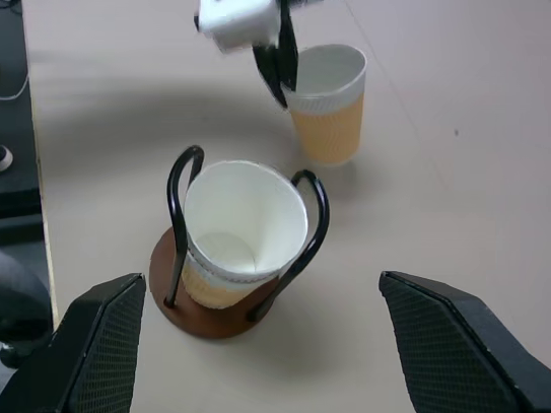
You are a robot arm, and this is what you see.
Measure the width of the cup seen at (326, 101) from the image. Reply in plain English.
Somewhere near 64 mm.

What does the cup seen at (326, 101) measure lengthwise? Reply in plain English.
It's about 99 mm long.

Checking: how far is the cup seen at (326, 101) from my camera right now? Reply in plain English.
319 mm, roughly.

